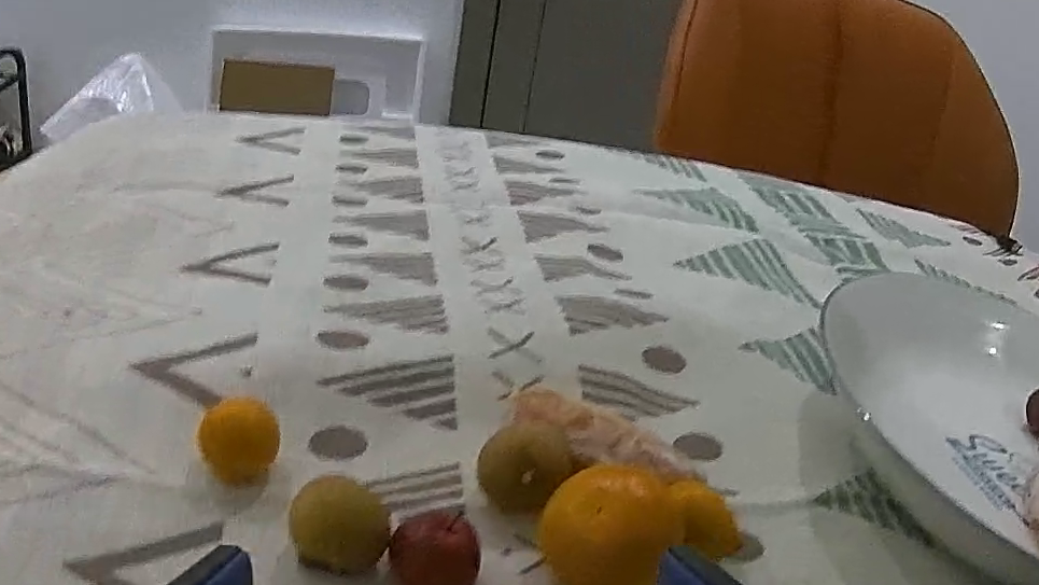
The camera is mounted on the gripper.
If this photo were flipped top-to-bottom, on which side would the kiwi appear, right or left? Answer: Left
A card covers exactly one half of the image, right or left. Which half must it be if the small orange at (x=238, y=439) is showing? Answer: Right
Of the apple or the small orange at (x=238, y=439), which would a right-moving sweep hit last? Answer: The apple
